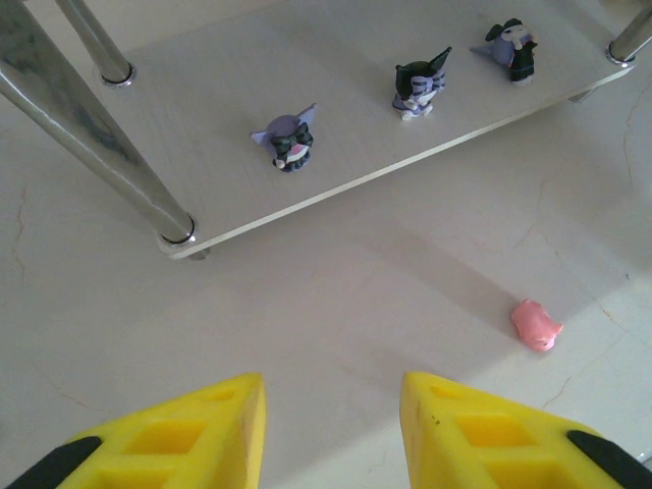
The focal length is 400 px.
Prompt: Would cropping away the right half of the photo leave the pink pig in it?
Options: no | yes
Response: no

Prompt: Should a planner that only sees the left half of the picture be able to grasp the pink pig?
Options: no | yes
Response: no

